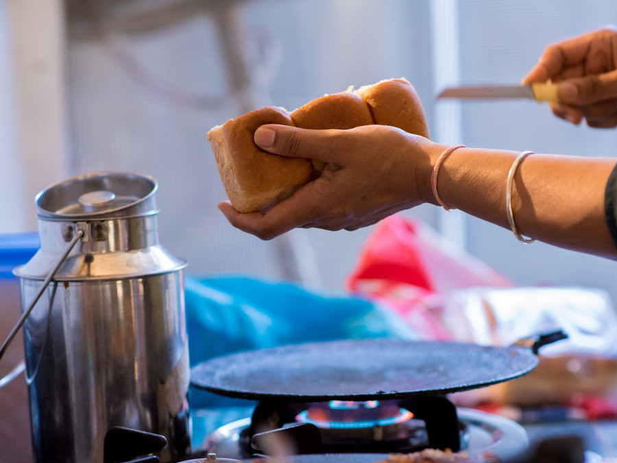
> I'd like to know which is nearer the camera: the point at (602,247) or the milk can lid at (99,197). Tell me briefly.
The closer one is the point at (602,247).
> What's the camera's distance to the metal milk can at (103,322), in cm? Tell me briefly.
I'd say 93.0 centimeters.
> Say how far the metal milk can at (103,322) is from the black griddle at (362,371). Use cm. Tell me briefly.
26.0 centimeters
